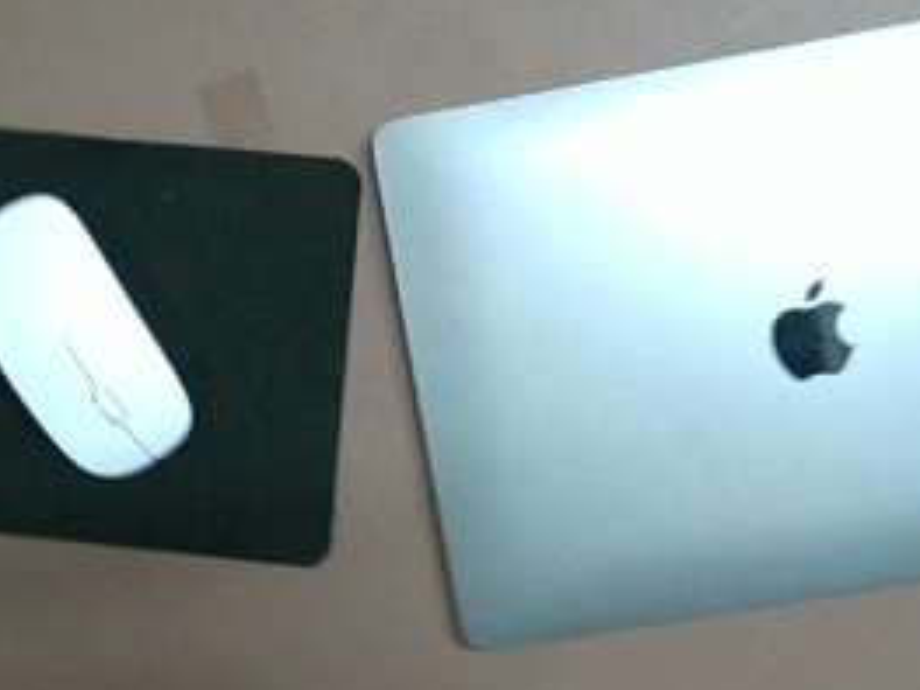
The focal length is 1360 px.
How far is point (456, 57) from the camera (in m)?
0.51
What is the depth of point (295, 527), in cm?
55.0
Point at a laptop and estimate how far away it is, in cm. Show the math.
Position in the image: (844, 313)
Endpoints: (774, 51), (864, 587)
Apparent size = √((864 − 774)² + (587 − 51)²) = 544 px
Actual size ≈ 20.9 cm
Distance from the camera = focal length × actual size ÷ apparent size = 1360 × 20.9 ÷ 544 = 52.2 cm
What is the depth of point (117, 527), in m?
0.55
